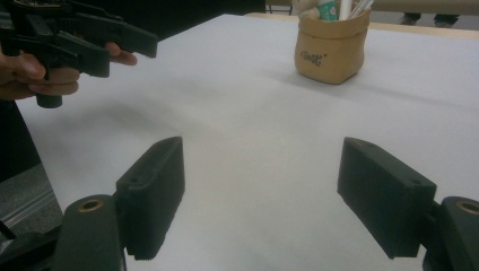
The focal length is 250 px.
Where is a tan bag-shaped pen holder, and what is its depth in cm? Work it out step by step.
Pixel: (330, 43)
Edge pixels: (298, 38), (362, 48)
Size in pixels = √((362 − 298)² + (48 − 38)²) = 65 px
Physical size ≈ 7.5 cm
Depth = focal length × physical size / size in pixels = 250 × 7.5 / 65 = 28.8 cm
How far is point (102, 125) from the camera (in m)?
0.315
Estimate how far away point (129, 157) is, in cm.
25.9
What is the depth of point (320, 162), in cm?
21.4
